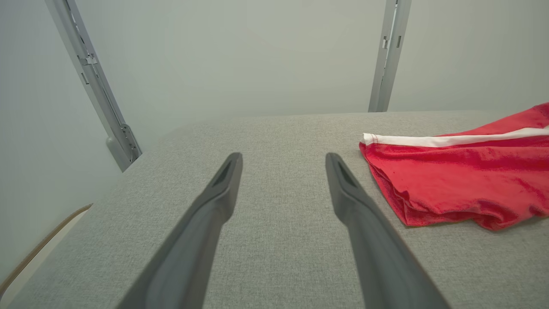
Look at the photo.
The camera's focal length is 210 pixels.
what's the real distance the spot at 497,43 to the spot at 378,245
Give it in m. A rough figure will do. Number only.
0.97
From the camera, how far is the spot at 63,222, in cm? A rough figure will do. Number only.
53
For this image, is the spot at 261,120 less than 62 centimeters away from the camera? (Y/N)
Y
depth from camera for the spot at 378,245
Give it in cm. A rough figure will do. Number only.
6
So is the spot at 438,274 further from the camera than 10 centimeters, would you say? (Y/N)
Y
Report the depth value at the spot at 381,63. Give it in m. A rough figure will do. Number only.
0.69
